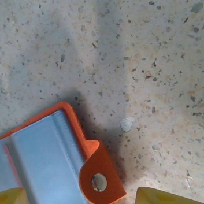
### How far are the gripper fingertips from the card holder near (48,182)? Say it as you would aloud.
eighty-five millimetres

